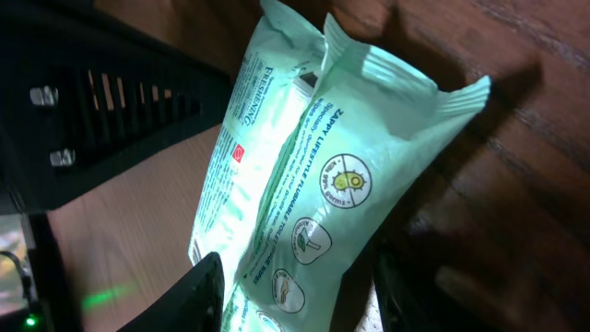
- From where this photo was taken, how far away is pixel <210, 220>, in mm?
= 129
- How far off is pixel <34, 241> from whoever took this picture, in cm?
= 40.4
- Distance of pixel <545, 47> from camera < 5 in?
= Yes.
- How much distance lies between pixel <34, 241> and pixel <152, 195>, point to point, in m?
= 0.336
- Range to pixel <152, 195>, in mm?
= 203
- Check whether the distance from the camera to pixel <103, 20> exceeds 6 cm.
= Yes.
